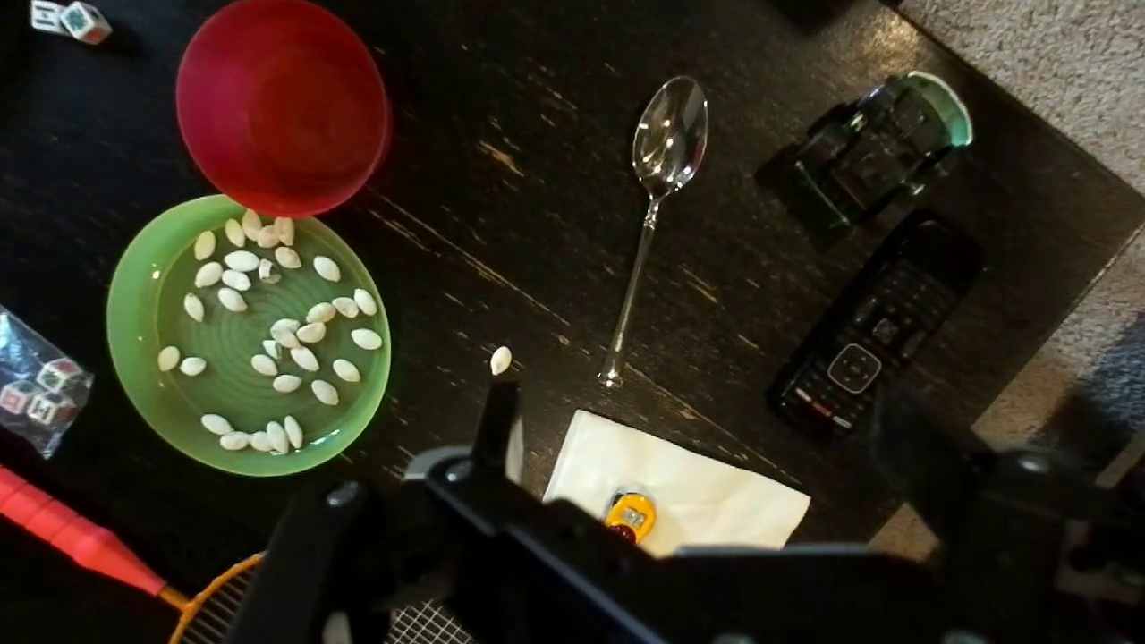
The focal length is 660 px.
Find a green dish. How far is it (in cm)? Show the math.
Pixel: (133, 332)
Endpoints: (107, 303), (388, 376)
Apparent span = √((388 - 107)² + (376 - 303)²) = 290 px
True span ≈ 18.6 cm
Depth = focal length · true span / apparent span = 660 · 18.6 / 290 = 42.3 cm
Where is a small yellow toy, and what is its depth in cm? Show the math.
Pixel: (632, 513)
Endpoints: (612, 502), (653, 526)
Apparent span = √((653 - 612)² + (526 - 502)²) = 48 px
True span ≈ 3.2 cm
Depth = focal length · true span / apparent span = 660 · 3.2 / 48 = 44.0 cm
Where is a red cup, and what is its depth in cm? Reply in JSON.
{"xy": [283, 107], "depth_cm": 41.2}
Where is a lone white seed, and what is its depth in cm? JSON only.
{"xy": [502, 360], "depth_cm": 43.6}
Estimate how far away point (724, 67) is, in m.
0.40
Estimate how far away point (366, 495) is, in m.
0.11
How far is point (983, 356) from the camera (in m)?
0.41
